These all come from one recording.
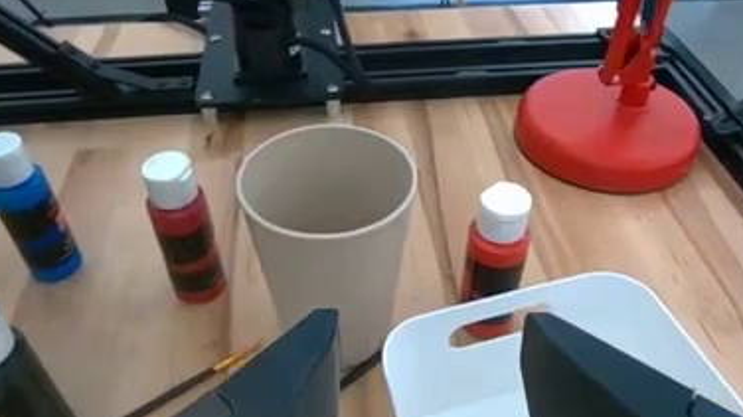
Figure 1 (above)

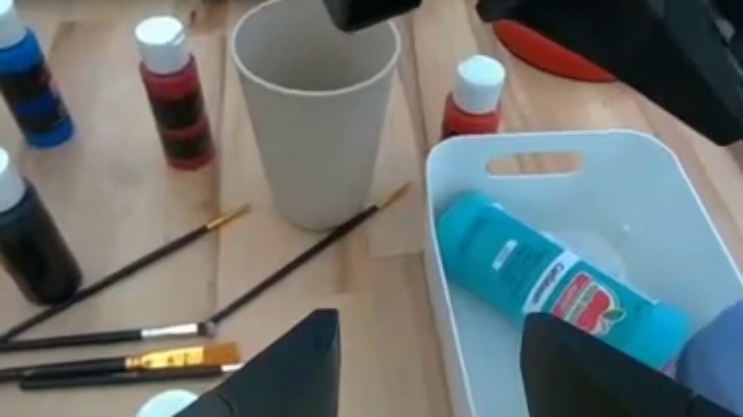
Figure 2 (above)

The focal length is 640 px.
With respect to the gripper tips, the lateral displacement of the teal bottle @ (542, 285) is 7.1 cm right.
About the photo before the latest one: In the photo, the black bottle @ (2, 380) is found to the left of the gripper.
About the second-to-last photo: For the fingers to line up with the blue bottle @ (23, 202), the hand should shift 22.4 cm left.
